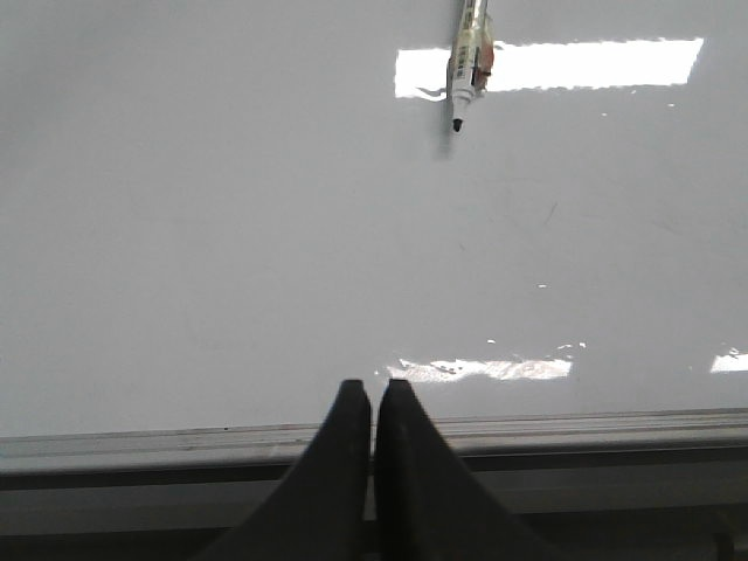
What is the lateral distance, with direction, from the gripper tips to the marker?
It's 6.6 centimetres right.

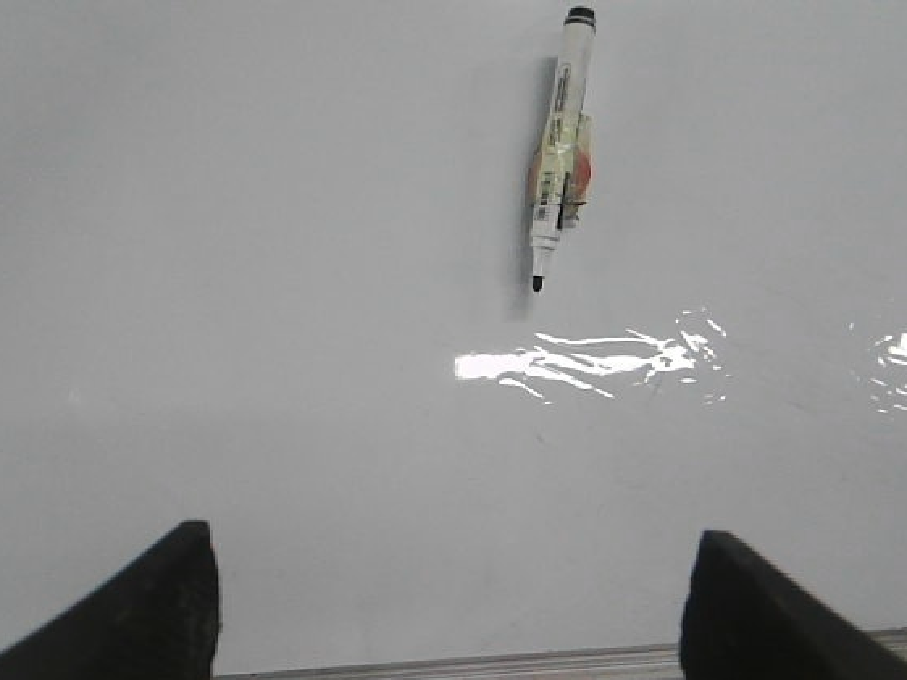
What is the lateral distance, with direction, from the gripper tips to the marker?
It's 5.4 centimetres right.

